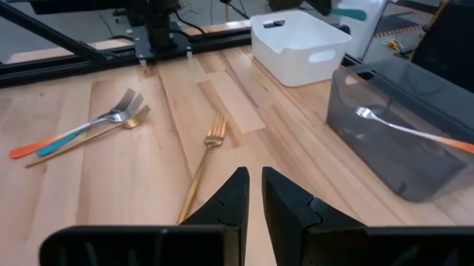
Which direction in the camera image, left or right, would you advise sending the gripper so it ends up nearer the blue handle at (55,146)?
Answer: left
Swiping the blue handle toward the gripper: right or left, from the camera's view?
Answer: right
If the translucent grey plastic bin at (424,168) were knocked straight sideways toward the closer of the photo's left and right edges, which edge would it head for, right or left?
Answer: right
